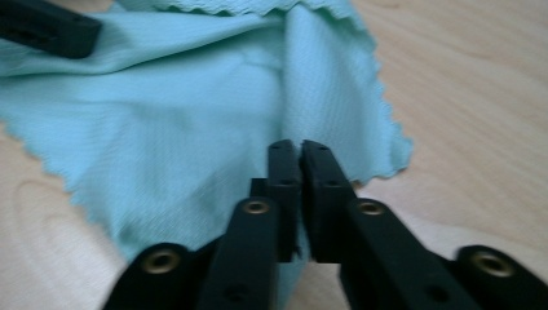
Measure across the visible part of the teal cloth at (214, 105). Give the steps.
Actual size ≈ 17.7 cm
Opposite edges: (44, 162), (372, 54)
Size in the image = √((372 - 44)² + (162 - 54)²) = 345 px
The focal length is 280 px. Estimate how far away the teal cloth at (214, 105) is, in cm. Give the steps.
Distance from the camera = focal length · actual size / size in the image = 280 · 17.7 / 345 = 14.4 cm
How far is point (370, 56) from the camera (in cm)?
16.2
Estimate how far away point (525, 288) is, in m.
0.051
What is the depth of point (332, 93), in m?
0.126
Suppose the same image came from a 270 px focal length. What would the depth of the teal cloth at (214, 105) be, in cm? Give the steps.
Distance from the camera = focal length · actual size / size in the image = 270 · 17.7 / 345 = 13.9 cm
